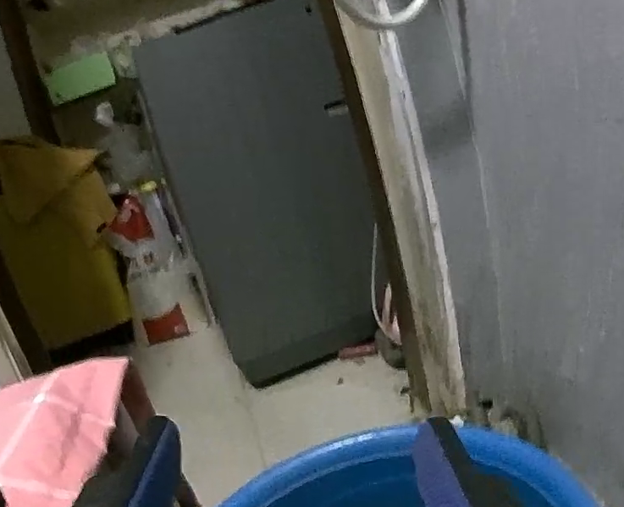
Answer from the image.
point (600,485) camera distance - 663 millimeters.
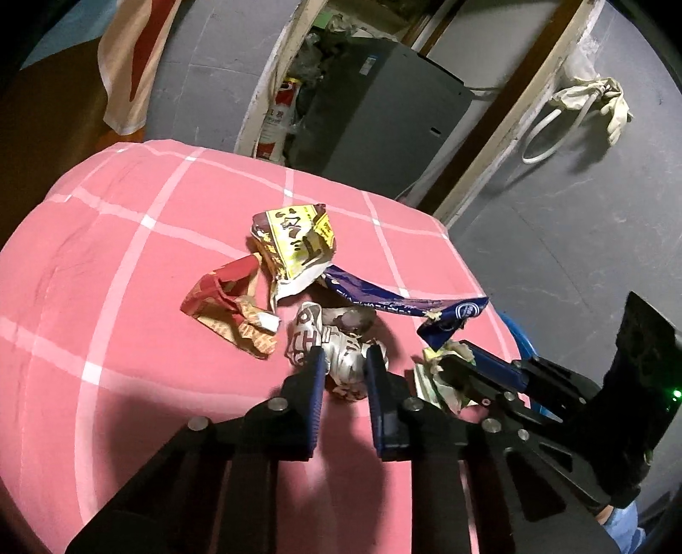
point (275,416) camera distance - 72 millimeters.
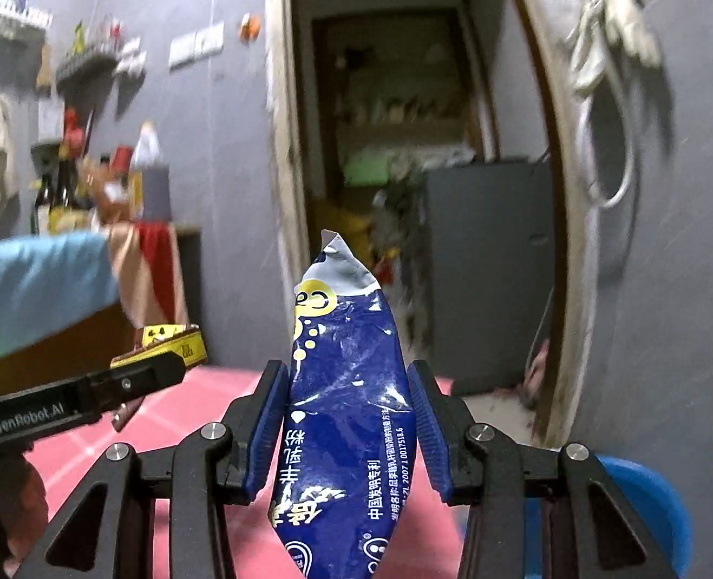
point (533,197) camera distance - 1010 millimeters.
